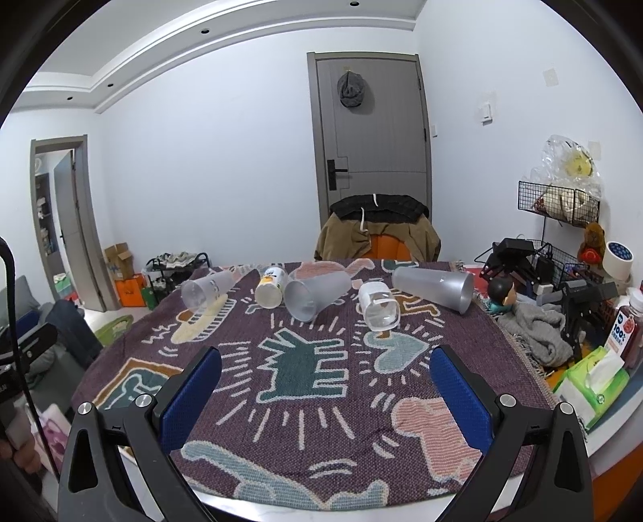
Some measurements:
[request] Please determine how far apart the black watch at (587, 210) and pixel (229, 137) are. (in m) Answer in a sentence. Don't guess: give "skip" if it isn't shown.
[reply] skip
[request] Which is farther away in this picture, pixel (312, 162) or the frosted cup at (317, 291)? Answer in a sentence. Don't guess: give "skip" if it isn't shown.
[reply] My answer is pixel (312, 162).
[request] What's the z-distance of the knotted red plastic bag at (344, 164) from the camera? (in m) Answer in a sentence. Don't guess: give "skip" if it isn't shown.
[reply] skip
[request] From the camera, how far is the patterned cloth at (305, 402)? (in m) Tell me briefly. Don't guess: give "skip" if it isn't shown.
[reply] 0.300 m from the camera.
